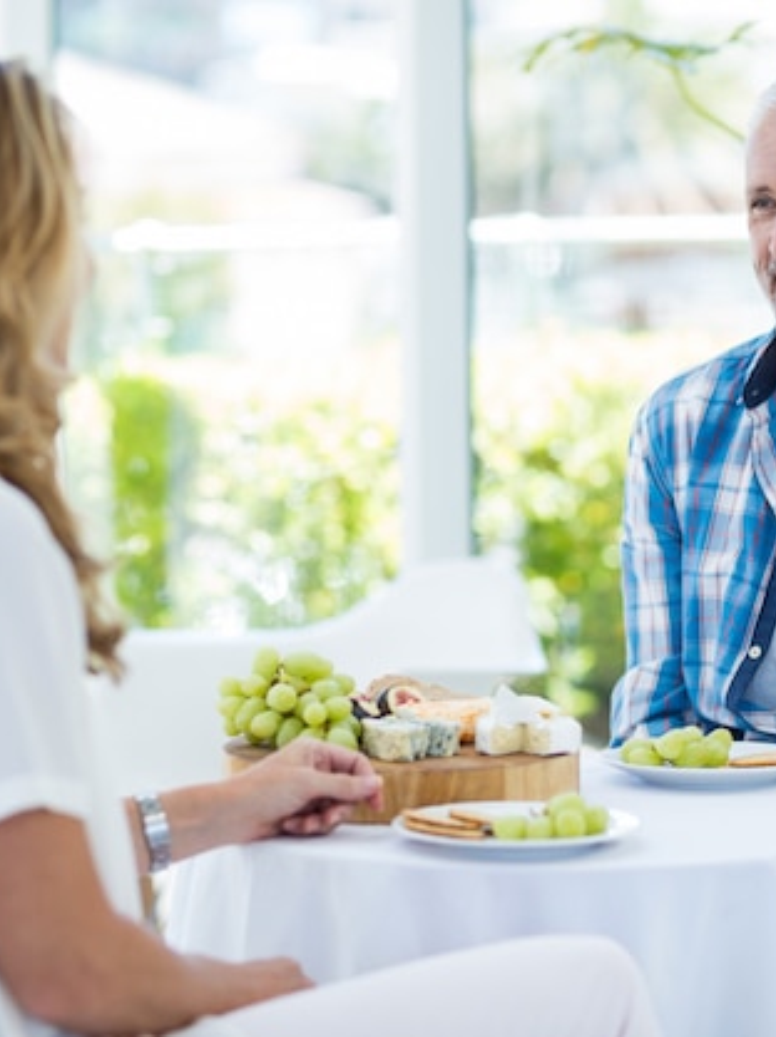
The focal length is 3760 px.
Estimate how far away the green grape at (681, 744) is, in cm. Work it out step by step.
Edge pixels: (659, 756), (698, 728)
Actual size ≈ 5.6 cm
Size in pixels = √((698 - 659)² + (756 - 728)²) = 48 px
Depth = focal length × actual size / size in pixels = 3760 × 5.6 / 48 = 438.7 cm
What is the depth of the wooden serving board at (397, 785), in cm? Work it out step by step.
Edge pixels: (227, 770), (581, 783)
Actual size ≈ 38.0 cm
Size in pixels = √((581 - 227)² + (783 - 770)²) = 354 px
Depth = focal length × actual size / size in pixels = 3760 × 38.0 / 354 = 403.6 cm
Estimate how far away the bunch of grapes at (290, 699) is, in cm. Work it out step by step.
Edge pixels: (219, 699), (354, 699)
Actual size ≈ 15.1 cm
Size in pixels = 354 - 219 = 135 px
Depth = focal length × actual size / size in pixels = 3760 × 15.1 / 135 = 420.6 cm
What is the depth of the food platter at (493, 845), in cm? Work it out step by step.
Edge pixels: (391, 828), (637, 828)
Actual size ≈ 24.2 cm
Size in pixels = 637 - 391 = 246 px
Depth = focal length × actual size / size in pixels = 3760 × 24.2 / 246 = 369.9 cm
